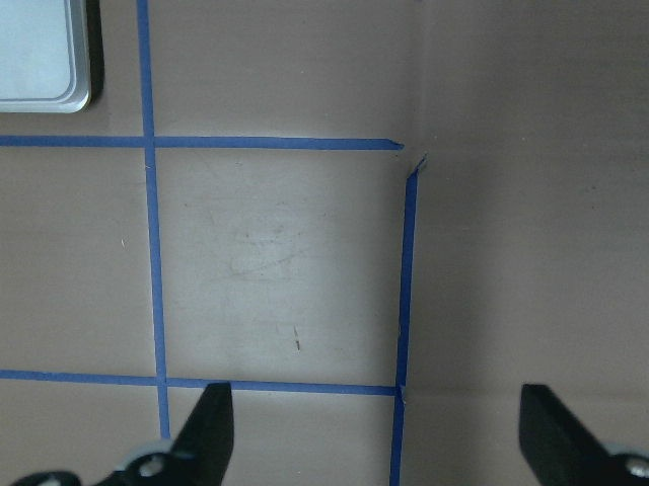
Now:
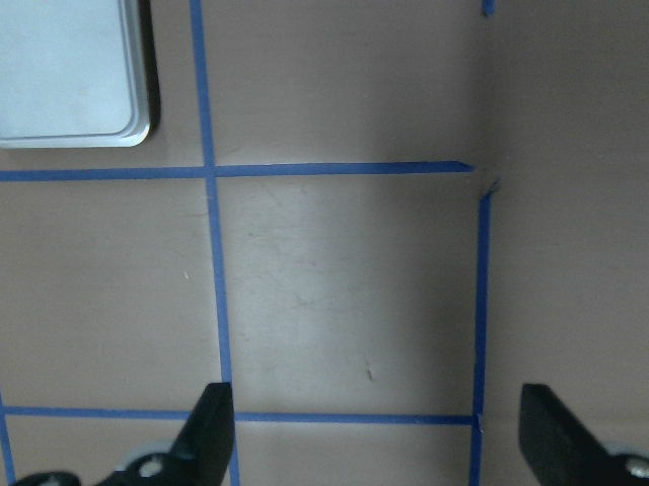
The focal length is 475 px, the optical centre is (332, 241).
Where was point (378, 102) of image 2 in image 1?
[311, 81]
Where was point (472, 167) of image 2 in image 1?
[400, 145]
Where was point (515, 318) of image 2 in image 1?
[437, 294]
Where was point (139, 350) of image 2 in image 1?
[75, 314]
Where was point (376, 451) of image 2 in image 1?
[304, 419]
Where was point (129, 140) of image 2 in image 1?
[69, 106]
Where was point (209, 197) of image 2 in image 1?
[147, 166]
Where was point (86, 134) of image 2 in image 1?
[26, 97]
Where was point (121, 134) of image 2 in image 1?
[60, 99]
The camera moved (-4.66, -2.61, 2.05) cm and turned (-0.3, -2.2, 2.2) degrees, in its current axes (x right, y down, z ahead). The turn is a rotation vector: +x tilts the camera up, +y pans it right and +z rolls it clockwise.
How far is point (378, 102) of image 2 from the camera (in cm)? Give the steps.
In image 1: (311, 81)
Lens distortion: small
Without the rotation = (311, 81) rotated by (0.3, 2.2, -2.2) degrees = (323, 79)
Parallax in x = 323 - 378 = -55 px
Pixels from centre = 323 - 332 = -9 px
Depth = (focal length × move right - pixels from centre × move ahead) / parallax = (475 × (-4.66) - (-9) × 2.05) / (-55) = (-2213.5 - (-18.45)) / (-55) = -2195.05 / (-55) = 39.9 cm
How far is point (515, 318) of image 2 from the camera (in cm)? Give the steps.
In image 1: (437, 294)
Lens distortion: small
Without the rotation = (437, 294) rotated by (0.3, 2.2, -2.2) degrees = (458, 288)
Parallax in x = 458 - 515 = -57 px
Pixels from centre = 458 - 332 = 126 px
Depth = (focal length × move right - pixels from centre × move ahead) / parallax = (475 × (-4.66) - 126 × 2.05) / (-57) = (-2213.5 - 258.3) / (-57) = -2471.8 / (-57) = 43.4 cm
